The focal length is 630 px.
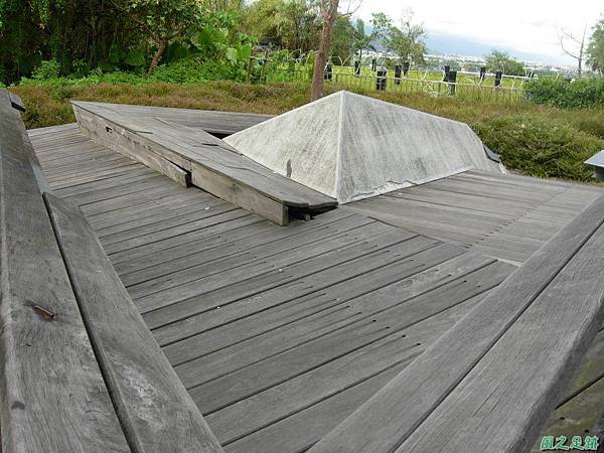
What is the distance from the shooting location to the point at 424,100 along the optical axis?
15352 millimetres

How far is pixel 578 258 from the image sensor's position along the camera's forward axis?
2.10 metres

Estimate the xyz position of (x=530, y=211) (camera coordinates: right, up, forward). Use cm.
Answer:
(163, 10, 448)

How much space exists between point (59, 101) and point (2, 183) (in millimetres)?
8174

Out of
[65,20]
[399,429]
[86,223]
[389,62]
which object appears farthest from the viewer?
[389,62]

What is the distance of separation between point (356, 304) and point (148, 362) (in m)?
1.57

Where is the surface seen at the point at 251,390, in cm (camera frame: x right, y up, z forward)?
(-18, -57, 220)

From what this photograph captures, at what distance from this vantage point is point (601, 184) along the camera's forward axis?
10719 millimetres

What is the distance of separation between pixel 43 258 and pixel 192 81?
13145mm

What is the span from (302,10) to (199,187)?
3020 cm

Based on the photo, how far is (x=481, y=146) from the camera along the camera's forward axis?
6.83 m

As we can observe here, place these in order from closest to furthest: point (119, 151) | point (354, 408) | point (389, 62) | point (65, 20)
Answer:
1. point (354, 408)
2. point (119, 151)
3. point (65, 20)
4. point (389, 62)

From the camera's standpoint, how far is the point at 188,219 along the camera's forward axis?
159 inches

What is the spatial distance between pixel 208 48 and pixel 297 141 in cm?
1236

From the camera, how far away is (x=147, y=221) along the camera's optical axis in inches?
159

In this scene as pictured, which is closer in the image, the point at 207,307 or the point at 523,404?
the point at 523,404

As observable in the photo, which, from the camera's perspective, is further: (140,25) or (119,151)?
(140,25)

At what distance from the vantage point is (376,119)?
5172 mm

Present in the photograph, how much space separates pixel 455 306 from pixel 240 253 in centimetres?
126

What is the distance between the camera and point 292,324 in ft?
8.80

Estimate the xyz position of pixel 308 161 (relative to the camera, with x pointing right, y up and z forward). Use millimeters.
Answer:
(50, 496, 4793)

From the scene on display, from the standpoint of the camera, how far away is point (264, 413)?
81.1 inches

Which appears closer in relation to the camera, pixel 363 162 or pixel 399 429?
pixel 399 429
